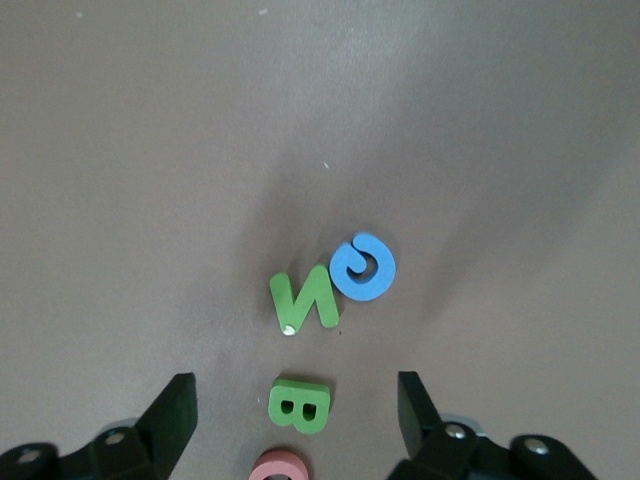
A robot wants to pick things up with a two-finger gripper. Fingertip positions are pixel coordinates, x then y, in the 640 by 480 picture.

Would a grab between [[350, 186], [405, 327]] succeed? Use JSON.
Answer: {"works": true}

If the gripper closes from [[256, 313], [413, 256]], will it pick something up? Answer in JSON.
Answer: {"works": true}

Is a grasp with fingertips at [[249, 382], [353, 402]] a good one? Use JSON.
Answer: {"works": true}

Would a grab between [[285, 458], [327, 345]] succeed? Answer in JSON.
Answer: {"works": false, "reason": "blocked"}

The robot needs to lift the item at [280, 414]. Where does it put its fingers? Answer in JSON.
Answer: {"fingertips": [[245, 399], [355, 406]]}

